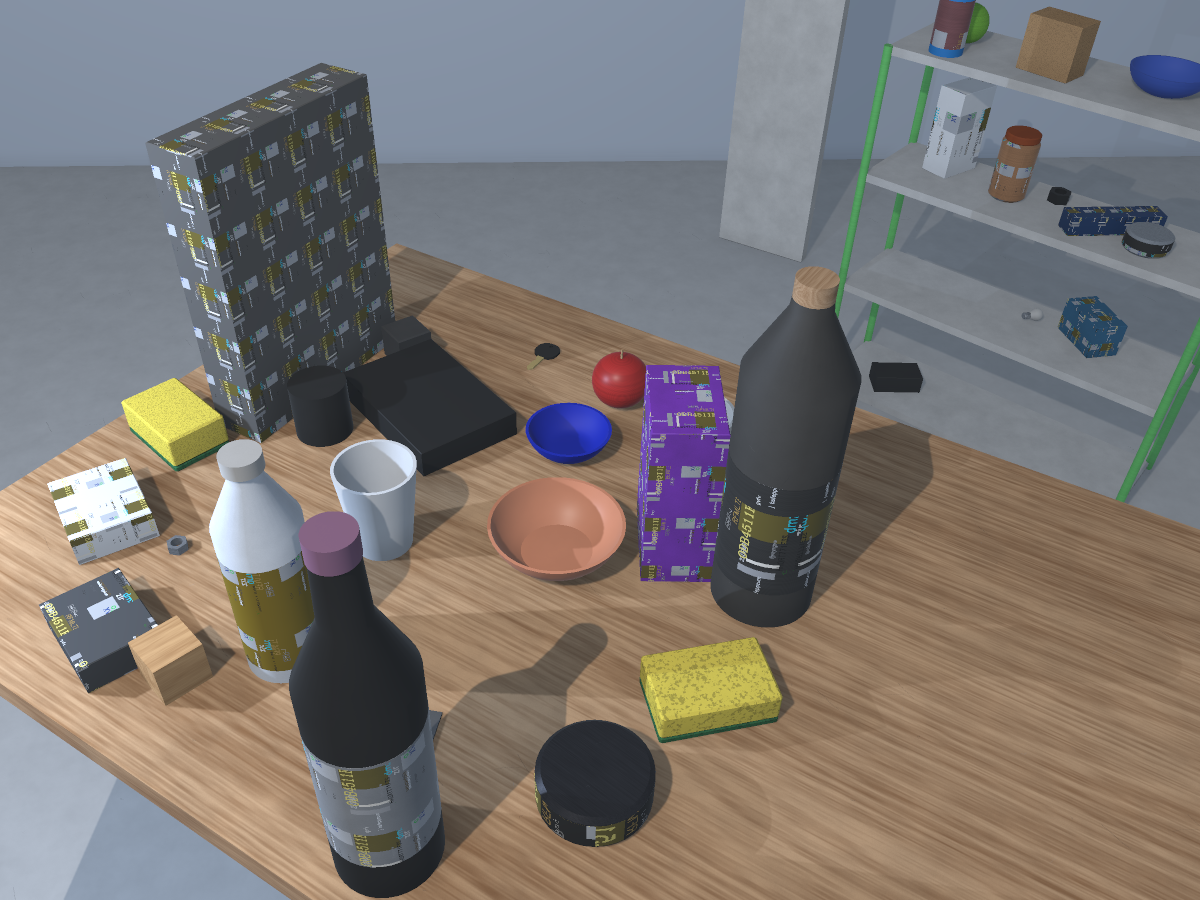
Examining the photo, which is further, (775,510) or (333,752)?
(775,510)

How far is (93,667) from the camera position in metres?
0.804

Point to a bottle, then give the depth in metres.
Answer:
[261,561], 0.741 metres

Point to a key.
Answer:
(544, 353)

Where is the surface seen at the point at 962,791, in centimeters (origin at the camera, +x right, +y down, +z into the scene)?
(26.5, 24.9, 76.9)

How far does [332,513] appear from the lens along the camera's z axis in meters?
0.542

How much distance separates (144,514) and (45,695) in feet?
0.579

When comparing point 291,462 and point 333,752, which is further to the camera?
point 291,462

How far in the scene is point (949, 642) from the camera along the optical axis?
877mm

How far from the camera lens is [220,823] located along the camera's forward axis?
0.734 metres

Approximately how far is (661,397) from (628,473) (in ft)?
0.635

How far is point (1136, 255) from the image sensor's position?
6.415 feet

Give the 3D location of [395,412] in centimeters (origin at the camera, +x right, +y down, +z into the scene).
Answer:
(-20.3, -3.7, 104.6)

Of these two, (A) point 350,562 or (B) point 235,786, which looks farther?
(B) point 235,786

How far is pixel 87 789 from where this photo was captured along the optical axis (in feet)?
5.434

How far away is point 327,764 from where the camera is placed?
1.978 ft

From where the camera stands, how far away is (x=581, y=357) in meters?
1.179

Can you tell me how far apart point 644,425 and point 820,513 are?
0.172 meters

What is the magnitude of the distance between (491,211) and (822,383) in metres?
2.574
